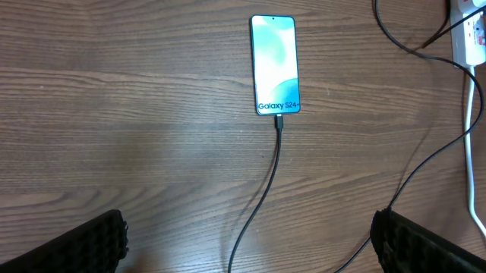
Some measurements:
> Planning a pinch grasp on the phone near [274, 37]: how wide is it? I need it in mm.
Somewhere near 73 millimeters.
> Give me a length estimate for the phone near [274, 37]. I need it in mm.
It's 155 millimeters long.
